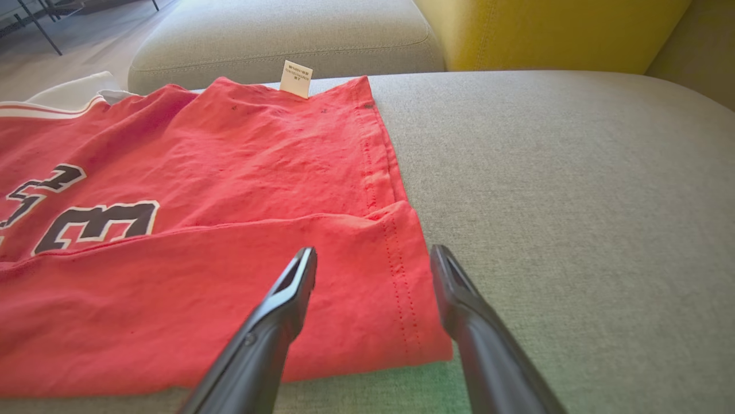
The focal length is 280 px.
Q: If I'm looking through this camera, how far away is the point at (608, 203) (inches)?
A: 7.0
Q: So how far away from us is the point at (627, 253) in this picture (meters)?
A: 0.156
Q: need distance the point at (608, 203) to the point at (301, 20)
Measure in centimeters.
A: 53.7
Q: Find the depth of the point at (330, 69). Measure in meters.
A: 0.472
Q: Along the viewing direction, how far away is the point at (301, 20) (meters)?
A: 0.486
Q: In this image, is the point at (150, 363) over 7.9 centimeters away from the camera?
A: yes
